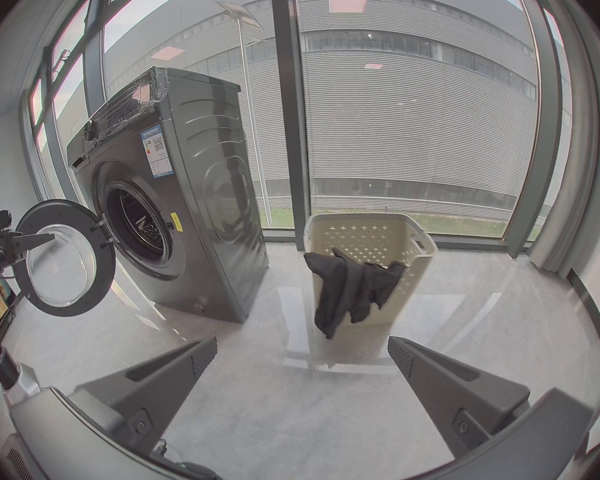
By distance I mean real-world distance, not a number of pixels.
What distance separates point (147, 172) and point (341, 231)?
0.635m

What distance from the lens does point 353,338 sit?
1.987 feet

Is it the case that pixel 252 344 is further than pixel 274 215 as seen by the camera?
No

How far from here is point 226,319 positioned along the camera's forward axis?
0.673 metres

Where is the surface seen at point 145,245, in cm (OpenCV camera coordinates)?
(-62.5, 1.8, 59.8)

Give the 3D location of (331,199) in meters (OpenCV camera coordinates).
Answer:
(0.180, -0.231, 1.029)

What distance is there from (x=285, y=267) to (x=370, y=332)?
52.5 centimetres

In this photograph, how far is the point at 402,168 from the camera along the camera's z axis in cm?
85.5

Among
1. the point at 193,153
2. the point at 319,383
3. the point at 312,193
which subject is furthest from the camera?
the point at 312,193

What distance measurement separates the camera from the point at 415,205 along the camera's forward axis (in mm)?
952

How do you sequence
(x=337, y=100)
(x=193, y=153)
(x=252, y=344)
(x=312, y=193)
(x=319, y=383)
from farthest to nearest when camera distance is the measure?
(x=312, y=193)
(x=337, y=100)
(x=252, y=344)
(x=319, y=383)
(x=193, y=153)

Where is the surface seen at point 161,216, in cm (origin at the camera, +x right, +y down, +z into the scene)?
(-38.1, -6.7, 42.4)

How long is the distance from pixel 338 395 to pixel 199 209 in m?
0.668

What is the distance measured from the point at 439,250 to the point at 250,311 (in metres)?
1.125

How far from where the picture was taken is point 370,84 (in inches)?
25.79

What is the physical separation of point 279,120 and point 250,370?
1.086 metres

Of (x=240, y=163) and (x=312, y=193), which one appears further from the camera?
(x=312, y=193)

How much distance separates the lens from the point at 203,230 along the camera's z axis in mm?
441

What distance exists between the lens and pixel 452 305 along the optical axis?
25.43 inches

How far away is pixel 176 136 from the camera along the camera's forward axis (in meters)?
0.318

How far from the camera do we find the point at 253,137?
87.8 cm

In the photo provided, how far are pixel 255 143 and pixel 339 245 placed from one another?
687 millimetres
